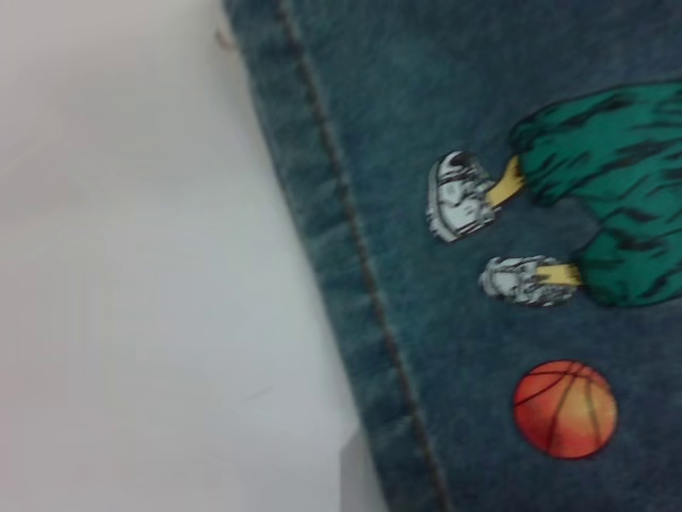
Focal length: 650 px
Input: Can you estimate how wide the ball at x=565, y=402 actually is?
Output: 2.7 centimeters
